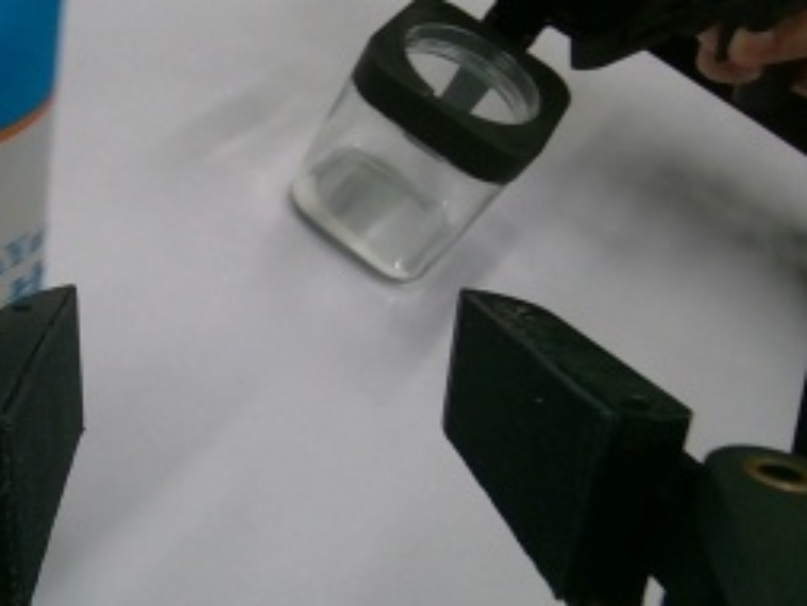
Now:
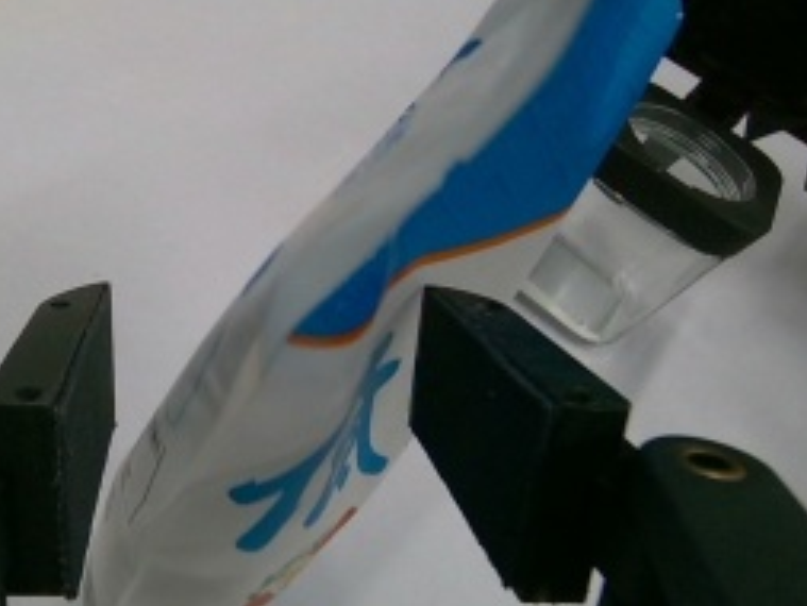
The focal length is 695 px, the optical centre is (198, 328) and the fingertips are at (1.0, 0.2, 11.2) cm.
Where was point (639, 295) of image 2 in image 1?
[454, 227]
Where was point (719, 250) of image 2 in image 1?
[495, 177]
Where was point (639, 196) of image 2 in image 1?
[417, 126]
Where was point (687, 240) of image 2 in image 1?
[465, 169]
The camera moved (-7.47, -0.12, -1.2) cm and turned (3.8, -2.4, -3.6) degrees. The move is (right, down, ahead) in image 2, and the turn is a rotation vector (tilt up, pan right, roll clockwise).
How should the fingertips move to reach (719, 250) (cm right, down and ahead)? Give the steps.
In image 1: (495, 177)
Lens distortion: small
Without the rotation = (495, 177) rotated by (-3.8, 2.4, 3.6) degrees = (534, 242)
Parallax in x = 534 − 719 = -185 px
Pixels from centre = 534 − 198 = 336 px
Depth = (focal length × move right − pixels from centre × move ahead) / parallax = (695 × (-7.47) − 336 × (-1.2)) / (-185) = (-5191.65 − (-403.2)) / (-185) = -4788.45 / (-185) = 25.9 cm
Right of the camera ≈ 19.7 cm
Down from the camera ≈ -3.0 cm
From the fingertips = (right, down, depth) − fingertips = (19.7, -3.0, 25.9) − (1.0, 0.2, 11.2) = (18.7, -3.2, 14.7) cm
Between the fingers? no
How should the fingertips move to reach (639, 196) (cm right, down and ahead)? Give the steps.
In image 1: (417, 126)
Lens distortion: small
Without the rotation = (417, 126) rotated by (-3.8, 2.4, 3.6) degrees = (456, 187)
Parallax in x = 456 − 639 = -183 px
Pixels from centre = 456 − 198 = 258 px
Depth = (focal length × move right − pixels from centre × move ahead) / parallax = (695 × (-7.47) − 258 × (-1.2)) / (-183) = (-5191.65 − (-309.6)) / (-183) = -4882.05 / (-183) = 26.7 cm
Right of the camera ≈ 17.1 cm
Down from the camera ≈ -5.2 cm
From the fingertips = (right, down, depth) − fingertips = (17.1, -5.2, 26.7) − (1.0, 0.2, 11.2) = (16.1, -5.4, 15.5) cm
Between the fingers? no
